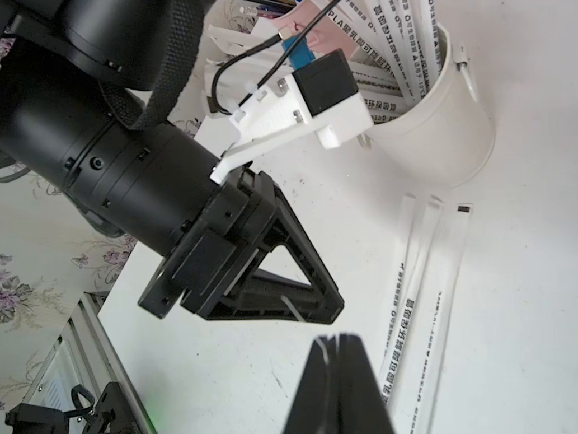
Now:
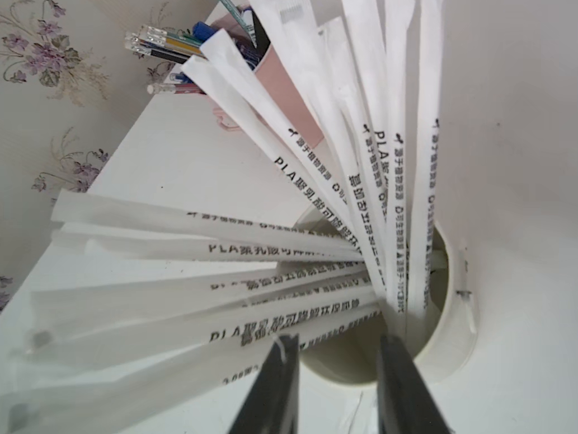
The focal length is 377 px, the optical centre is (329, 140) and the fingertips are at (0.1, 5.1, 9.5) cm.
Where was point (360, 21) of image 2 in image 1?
out of view
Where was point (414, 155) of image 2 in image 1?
out of view
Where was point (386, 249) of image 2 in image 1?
[406, 56]
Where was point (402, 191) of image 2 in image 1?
[407, 2]
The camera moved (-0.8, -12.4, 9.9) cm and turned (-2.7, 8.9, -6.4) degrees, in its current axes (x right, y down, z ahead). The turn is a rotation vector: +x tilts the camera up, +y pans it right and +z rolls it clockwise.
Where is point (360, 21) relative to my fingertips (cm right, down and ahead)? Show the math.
Match in image 1: out of view, so can't triangulate
Depth ≈ 15.5 cm
Right of the camera ≈ 1.3 cm
Down from the camera ≈ -4.6 cm
From the fingertips = (right, down, depth) - fingertips = (1.3, -4.6, 15.5) - (0.1, 5.1, 9.5) = (1.2, -9.7, 6.0) cm
Between the fingers? no
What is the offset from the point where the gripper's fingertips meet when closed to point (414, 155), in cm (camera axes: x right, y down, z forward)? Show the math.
Match in image 1: out of view, so can't triangulate
Depth ≈ 18.0 cm
Right of the camera = (x - centre x) * depth / focal length = (414 - 329) * 18.0 / 377 = 4.1 cm
Down from the camera = (y - centre y) * depth / focal length = (155 - 140) * 18.0 / 377 = 0.7 cm
From the fingertips = (right, down, depth) - fingertips = (4.1, 0.7, 18.0) - (0.1, 5.1, 9.5) = (4.0, -4.4, 8.5) cm
Between the fingers? no
